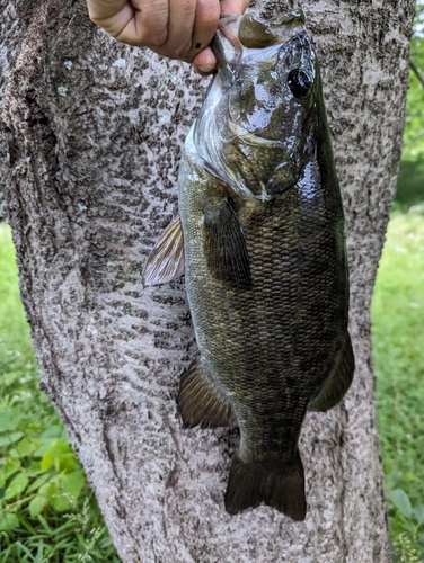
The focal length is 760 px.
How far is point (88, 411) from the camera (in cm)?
70.3
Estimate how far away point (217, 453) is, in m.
0.676
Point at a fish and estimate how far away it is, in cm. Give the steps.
Location: (261, 258)
Opposite edges: (252, 15), (270, 506)
Apparent span = sqrt((270 - 252)^2 + (506 - 15)^2) = 491 px
Actual span ≈ 38.0 cm
Distance from the camera = focal length * actual span / apparent span = 760 * 38.0 / 491 = 58.8 cm
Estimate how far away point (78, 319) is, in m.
0.684
